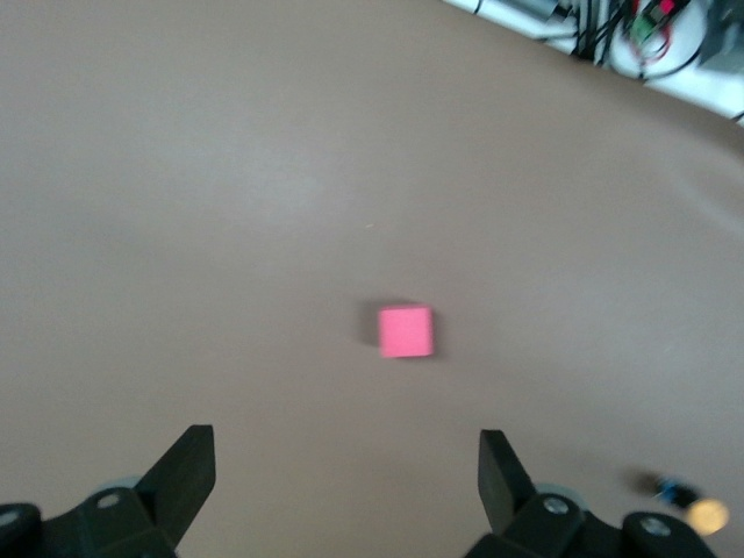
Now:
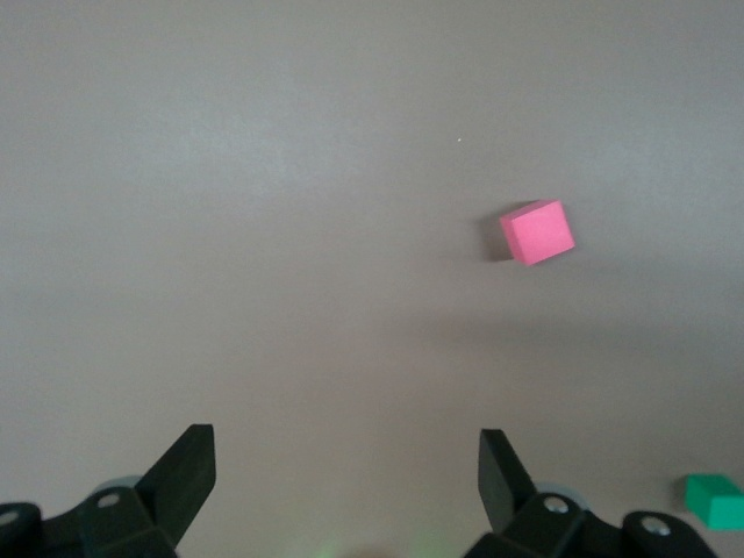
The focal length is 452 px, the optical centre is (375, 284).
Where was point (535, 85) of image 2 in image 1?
[449, 202]
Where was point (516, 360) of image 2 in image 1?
[359, 444]
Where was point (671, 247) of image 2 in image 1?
[530, 387]
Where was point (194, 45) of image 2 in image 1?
[174, 68]
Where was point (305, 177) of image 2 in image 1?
[226, 209]
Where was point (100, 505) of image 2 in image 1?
on the gripper
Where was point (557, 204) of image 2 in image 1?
[424, 310]
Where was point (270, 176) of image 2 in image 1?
[196, 197]
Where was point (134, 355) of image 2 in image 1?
[12, 311]
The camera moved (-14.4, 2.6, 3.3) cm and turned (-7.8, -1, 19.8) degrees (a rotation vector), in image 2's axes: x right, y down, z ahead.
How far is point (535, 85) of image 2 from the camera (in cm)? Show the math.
Match in image 1: (449, 202)
Lens distortion: small
Corrected for the turn = (449, 202) rotated by (7.8, 1, -19.8) degrees = (416, 115)
Shift in x = 416 − 535 = -119 px
Pixels from centre = 416 − 375 = 41 px
Depth = (focal length × move right − pixels from centre × move ahead) / shift = (452 × (-14.4) − 41 × 3.3) / (-119) = (-6508.8 − 135.3) / (-119) = -6644.1 / (-119) = 55.8 cm
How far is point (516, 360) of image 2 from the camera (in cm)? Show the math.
Match in image 1: (359, 444)
Lens distortion: small
Corrected for the turn = (359, 444) rotated by (7.8, 1, -19.8) degrees = (410, 374)
Shift in x = 410 − 516 = -106 px
Pixels from centre = 410 − 375 = 35 px
Depth = (focal length × move right − pixels from centre × move ahead) / shift = (452 × (-14.4) − 35 × 3.3) / (-106) = (-6508.8 − 115.5) / (-106) = -6624.3 / (-106) = 62.5 cm
